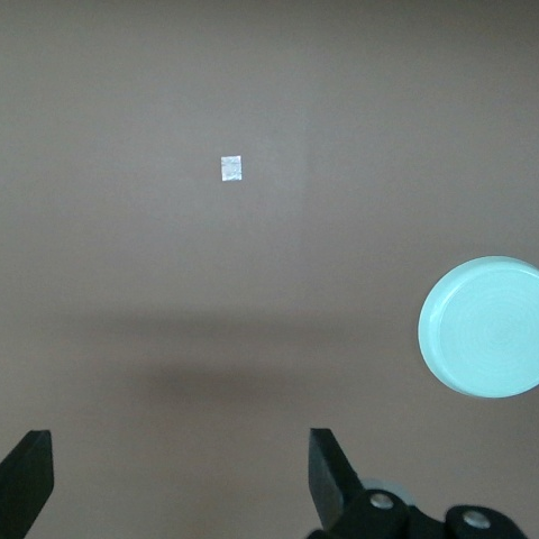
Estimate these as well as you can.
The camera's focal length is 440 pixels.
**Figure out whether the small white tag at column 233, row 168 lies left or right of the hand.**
right

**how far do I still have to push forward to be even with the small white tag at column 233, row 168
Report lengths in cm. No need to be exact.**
38

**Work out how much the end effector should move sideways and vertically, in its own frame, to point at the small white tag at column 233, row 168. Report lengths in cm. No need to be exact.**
4 right, then 16 up

